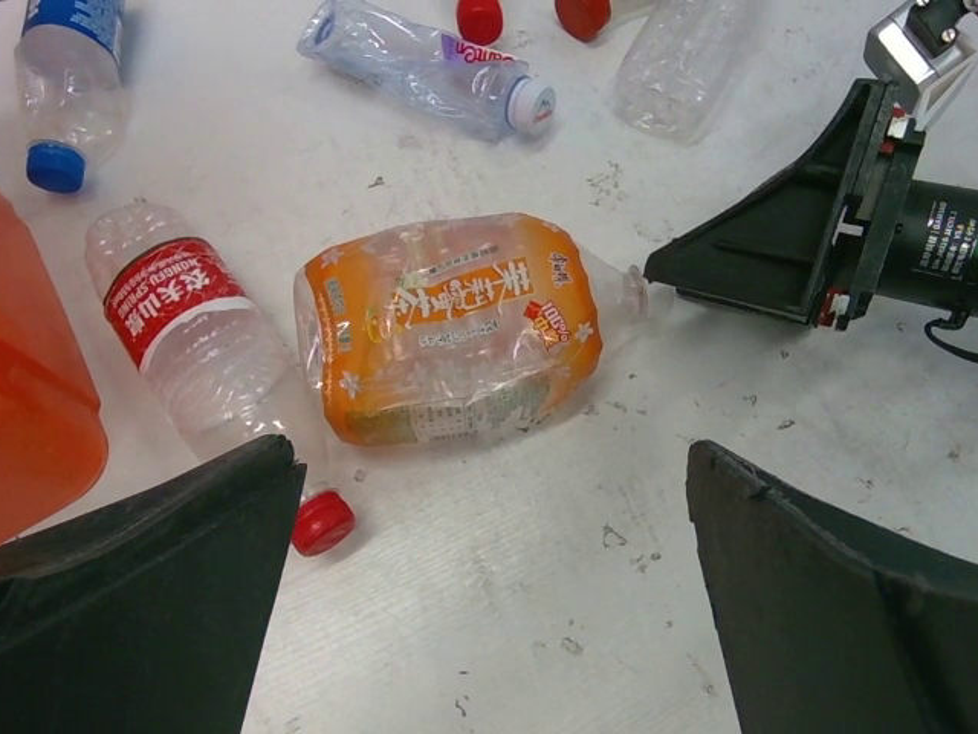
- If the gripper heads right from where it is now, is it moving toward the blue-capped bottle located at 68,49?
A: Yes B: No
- B
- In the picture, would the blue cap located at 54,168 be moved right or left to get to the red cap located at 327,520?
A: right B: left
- A
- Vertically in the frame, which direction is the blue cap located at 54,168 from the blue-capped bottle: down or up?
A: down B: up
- A
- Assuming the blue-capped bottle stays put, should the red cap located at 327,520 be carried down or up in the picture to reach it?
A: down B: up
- B
